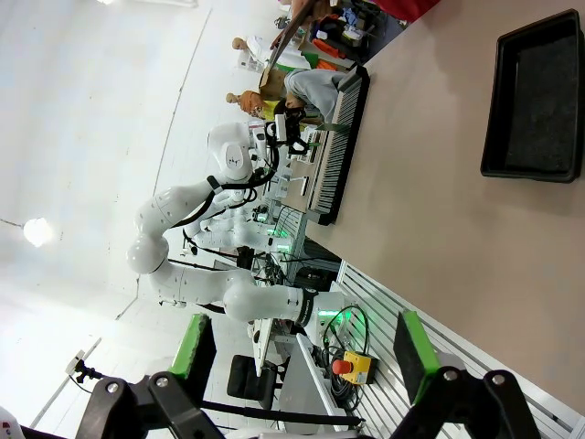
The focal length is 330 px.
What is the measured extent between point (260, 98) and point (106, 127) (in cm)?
261.0

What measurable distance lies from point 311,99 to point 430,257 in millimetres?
2205

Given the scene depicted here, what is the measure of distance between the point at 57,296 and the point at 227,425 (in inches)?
131.99

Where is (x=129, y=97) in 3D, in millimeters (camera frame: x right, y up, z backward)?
(-2726, 2154, -4669)

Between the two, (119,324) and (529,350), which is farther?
(119,324)

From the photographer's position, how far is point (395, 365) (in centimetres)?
69.8

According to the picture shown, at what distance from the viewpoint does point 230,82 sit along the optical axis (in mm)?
5031

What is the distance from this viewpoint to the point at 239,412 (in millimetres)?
622

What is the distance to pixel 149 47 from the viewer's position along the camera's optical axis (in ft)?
15.01

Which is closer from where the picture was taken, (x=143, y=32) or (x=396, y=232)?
(x=396, y=232)

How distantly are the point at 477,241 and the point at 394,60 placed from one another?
568 mm

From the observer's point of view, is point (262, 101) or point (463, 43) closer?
point (463, 43)

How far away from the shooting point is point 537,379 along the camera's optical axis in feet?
0.71

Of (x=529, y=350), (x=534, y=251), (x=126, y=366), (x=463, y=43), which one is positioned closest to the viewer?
(x=529, y=350)

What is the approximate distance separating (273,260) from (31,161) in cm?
511.4

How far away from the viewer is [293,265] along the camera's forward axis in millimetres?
2160

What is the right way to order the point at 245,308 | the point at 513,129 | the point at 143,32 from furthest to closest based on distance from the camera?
the point at 143,32 > the point at 245,308 > the point at 513,129

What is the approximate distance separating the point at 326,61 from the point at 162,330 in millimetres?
4406

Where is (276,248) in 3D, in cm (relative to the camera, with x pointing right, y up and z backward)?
(-11.8, -13.3, -215.3)

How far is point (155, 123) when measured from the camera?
4.87 metres

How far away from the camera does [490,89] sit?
0.36 meters

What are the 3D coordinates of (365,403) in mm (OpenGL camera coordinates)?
(187, -465, -774)

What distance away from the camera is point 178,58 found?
4.74 meters
